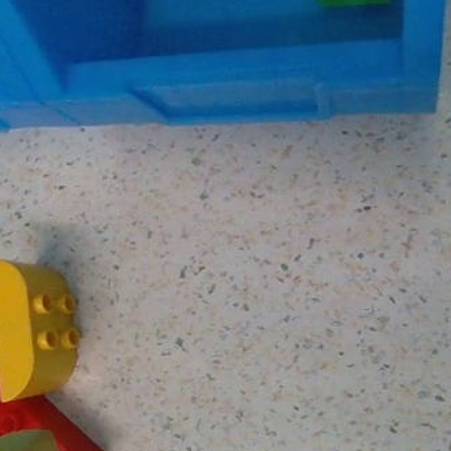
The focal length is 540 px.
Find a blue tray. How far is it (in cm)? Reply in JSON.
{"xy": [88, 23], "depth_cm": 21.9}
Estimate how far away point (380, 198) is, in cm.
22.6
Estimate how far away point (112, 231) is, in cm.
25.9
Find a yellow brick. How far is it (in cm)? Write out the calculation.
Pixel: (33, 301)
Edges: (29, 264), (42, 392)
Size in the image = sqrt((42 - 29)^2 + (392 - 264)^2) = 129 px
Actual size: about 5.8 cm
Depth = focal length * actual size / size in the image = 540 * 5.8 / 129 = 24.3 cm
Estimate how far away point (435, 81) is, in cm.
17.2
